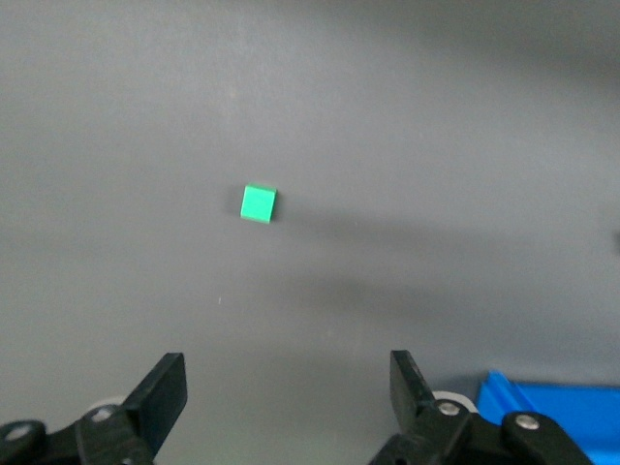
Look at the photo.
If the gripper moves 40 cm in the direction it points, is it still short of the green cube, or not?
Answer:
no
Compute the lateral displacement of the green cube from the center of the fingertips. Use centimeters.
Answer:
left 5.4
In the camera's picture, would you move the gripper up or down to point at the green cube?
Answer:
up
